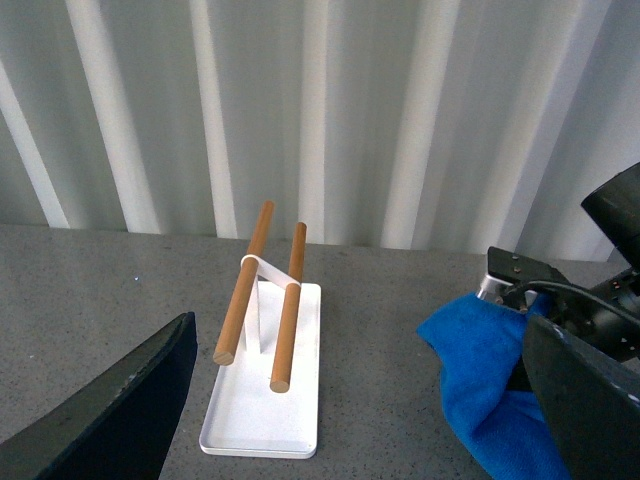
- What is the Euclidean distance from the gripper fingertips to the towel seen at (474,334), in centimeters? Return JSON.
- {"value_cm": 21.7}
